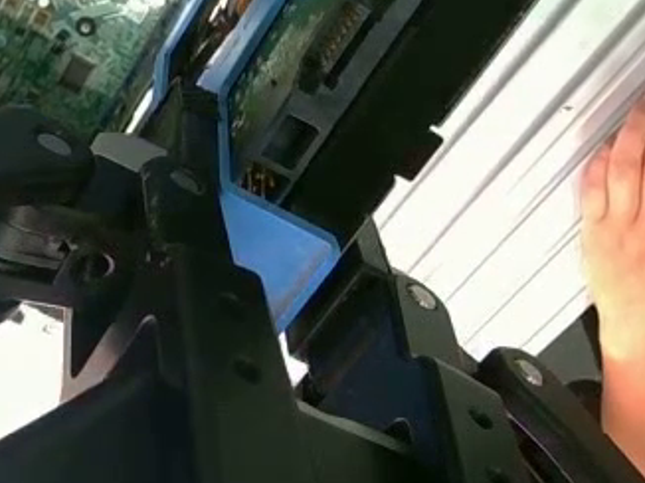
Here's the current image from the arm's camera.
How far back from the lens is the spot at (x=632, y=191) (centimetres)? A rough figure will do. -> around 52 cm
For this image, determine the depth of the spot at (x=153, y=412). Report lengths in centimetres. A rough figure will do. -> around 8 cm
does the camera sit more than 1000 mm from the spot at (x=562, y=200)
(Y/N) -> N
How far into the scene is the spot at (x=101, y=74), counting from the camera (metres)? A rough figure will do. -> around 0.46 m
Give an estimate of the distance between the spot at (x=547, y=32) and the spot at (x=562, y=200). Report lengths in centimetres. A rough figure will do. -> around 13 cm
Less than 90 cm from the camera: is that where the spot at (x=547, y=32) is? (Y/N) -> Y
